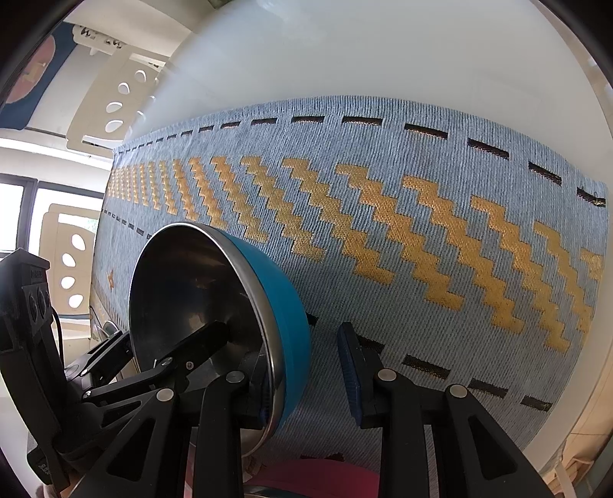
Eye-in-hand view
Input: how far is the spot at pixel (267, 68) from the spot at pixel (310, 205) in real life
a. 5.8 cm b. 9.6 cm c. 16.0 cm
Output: c
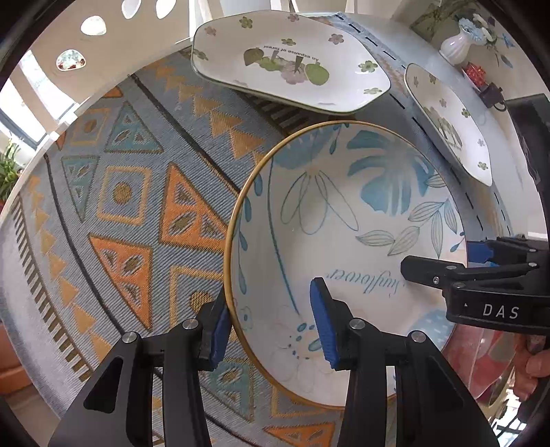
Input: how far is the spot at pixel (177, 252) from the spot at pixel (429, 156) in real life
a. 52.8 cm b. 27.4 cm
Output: b
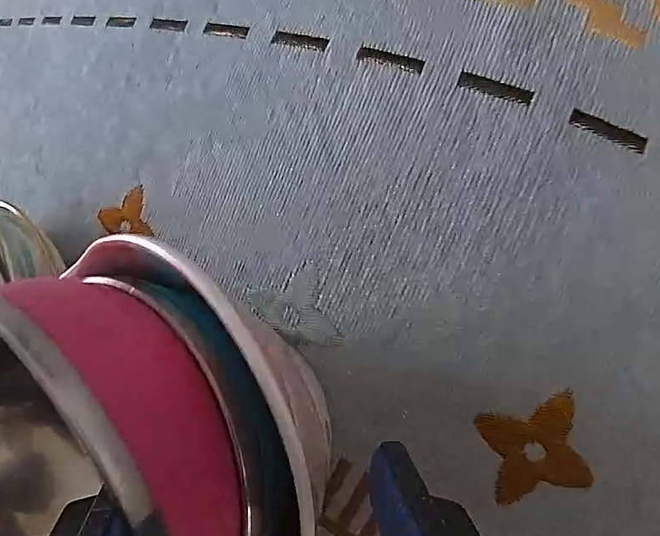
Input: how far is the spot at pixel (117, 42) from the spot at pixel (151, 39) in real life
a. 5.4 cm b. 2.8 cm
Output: b
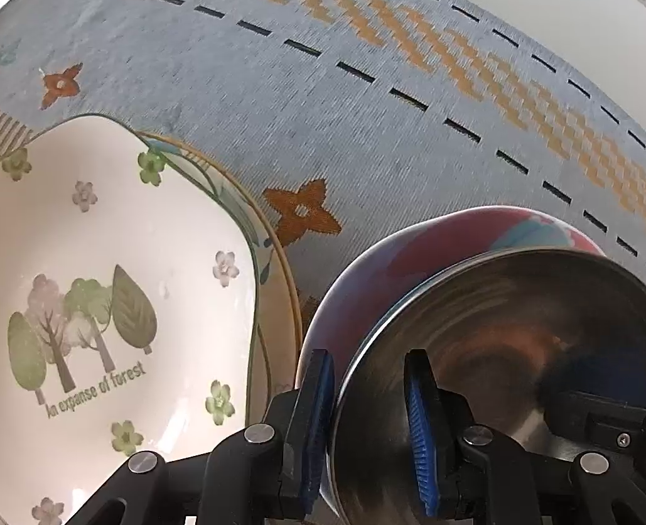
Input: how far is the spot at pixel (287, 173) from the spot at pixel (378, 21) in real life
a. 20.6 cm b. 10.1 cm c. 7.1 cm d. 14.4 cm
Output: d
